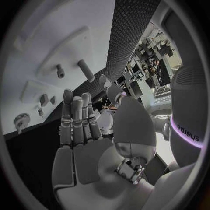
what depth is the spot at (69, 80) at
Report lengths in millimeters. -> 147 mm
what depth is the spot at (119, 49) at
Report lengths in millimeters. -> 168 mm
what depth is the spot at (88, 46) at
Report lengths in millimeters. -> 95 mm
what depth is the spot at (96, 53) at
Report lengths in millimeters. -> 127 mm
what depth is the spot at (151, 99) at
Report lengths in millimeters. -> 2782 mm
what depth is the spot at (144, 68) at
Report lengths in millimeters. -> 1783 mm
